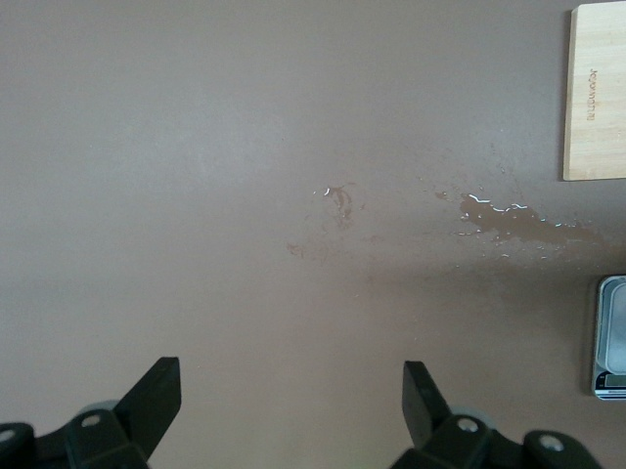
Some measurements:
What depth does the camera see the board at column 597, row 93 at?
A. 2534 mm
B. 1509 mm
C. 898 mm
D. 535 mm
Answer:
D.
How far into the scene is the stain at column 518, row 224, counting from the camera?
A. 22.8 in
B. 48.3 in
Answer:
A.
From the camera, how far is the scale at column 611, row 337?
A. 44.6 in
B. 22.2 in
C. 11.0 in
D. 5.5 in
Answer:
B.
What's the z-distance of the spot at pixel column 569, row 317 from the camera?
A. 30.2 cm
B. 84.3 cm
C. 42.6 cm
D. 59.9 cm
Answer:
D.
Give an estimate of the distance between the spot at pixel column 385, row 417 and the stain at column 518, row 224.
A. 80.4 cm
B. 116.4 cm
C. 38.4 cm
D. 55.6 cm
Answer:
C.
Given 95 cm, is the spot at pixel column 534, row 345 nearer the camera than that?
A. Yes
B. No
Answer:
A.
